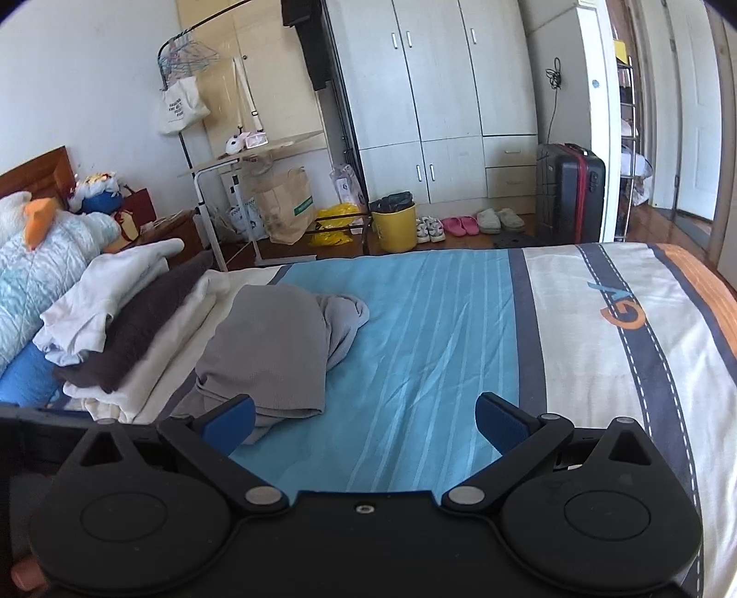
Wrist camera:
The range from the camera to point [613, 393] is 33.1 cm.
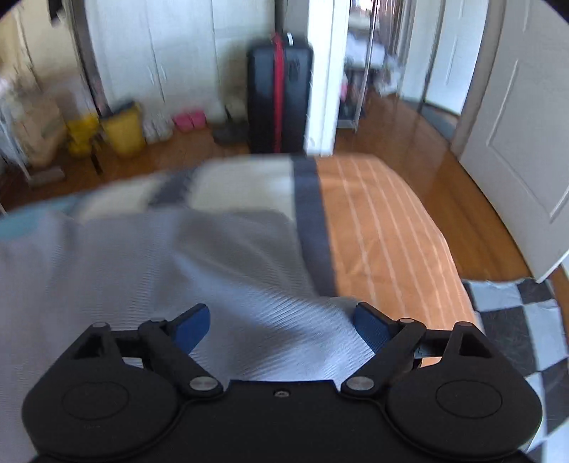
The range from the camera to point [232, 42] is 119.8 cm.
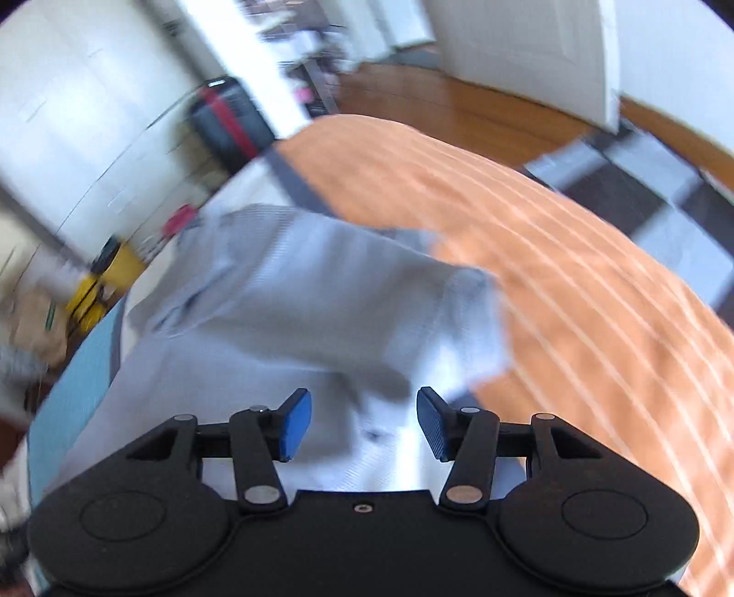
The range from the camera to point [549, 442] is 7.2 cm.
